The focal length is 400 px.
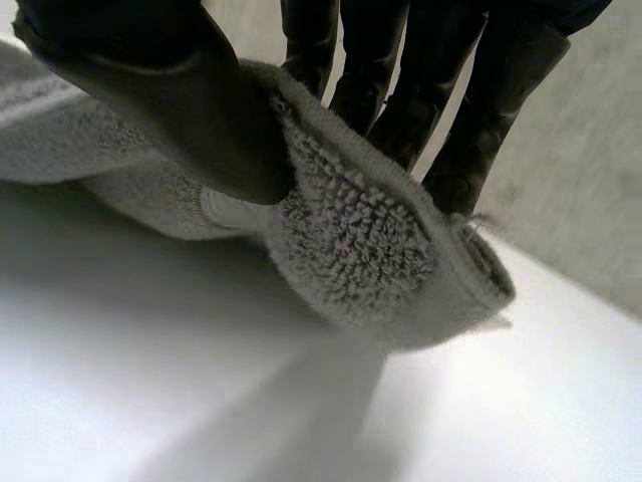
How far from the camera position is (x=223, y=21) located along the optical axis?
87.2 cm

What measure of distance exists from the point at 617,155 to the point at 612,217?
84 millimetres

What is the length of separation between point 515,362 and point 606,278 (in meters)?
0.289

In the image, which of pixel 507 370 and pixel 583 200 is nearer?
pixel 507 370

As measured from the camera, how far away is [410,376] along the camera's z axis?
0.325 meters

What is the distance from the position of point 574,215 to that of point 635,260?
9.6 centimetres

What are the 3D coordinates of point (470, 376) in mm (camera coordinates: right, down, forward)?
(137, 123, 350)

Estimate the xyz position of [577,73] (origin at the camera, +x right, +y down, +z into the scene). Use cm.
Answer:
(35.2, -22.2, 53.0)

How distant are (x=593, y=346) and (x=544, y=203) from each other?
0.730 ft

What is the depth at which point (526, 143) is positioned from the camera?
582 millimetres

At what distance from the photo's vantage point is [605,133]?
1.725ft

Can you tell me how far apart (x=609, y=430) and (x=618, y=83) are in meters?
0.424

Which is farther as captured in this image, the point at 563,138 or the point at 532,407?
the point at 563,138

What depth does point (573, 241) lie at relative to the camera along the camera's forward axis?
0.573 metres

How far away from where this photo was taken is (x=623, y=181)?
52.5 cm

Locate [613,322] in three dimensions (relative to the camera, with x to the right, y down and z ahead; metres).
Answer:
(0.391, 0.112, 0.516)

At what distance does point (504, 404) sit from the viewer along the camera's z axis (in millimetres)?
338

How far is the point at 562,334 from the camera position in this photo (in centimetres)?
45.2

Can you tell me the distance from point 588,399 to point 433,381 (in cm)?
17.2

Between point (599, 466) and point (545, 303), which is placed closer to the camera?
point (599, 466)

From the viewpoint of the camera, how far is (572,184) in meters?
0.560
